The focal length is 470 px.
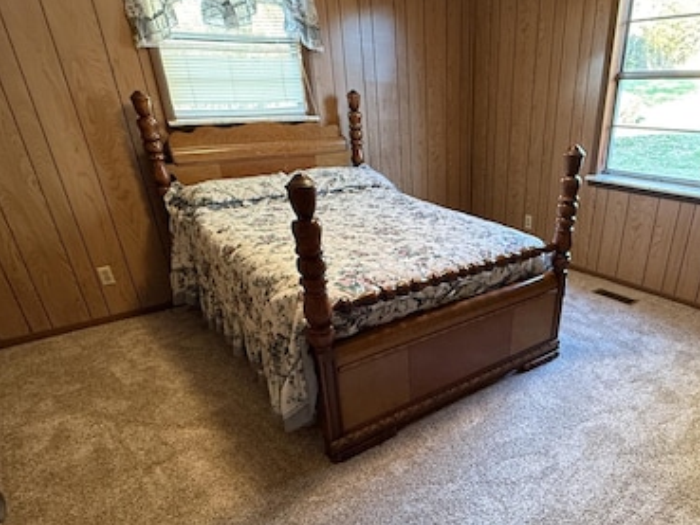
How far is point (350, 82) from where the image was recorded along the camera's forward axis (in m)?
3.52

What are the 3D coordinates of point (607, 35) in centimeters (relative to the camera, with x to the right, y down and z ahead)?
(165, -146, 280)

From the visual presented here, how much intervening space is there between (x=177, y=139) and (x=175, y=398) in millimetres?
1562

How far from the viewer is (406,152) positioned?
3883mm

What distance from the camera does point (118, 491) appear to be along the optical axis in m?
1.85

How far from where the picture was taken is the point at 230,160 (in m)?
3.19

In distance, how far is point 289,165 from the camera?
11.0ft

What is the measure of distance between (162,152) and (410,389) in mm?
2071

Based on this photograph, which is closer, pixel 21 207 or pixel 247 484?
pixel 247 484

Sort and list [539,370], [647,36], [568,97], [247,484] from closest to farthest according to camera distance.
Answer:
1. [247,484]
2. [539,370]
3. [647,36]
4. [568,97]

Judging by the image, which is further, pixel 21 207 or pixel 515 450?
pixel 21 207

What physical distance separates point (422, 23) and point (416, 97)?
0.52 metres

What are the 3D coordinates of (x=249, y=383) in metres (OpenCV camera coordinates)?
(-0.45, 0.59, 2.39)

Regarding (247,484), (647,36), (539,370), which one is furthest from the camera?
(647,36)

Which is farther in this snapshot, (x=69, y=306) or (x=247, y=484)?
(x=69, y=306)

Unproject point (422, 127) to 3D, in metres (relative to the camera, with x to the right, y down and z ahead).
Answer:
(0.63, -1.10, 3.88)

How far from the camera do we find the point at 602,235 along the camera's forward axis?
310cm

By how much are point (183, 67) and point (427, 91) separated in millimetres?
1739

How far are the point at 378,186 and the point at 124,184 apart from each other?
4.89 ft

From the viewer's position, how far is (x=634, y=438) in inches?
65.9

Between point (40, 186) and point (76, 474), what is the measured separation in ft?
5.41

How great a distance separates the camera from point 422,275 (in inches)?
71.4

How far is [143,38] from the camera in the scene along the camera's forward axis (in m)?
2.93
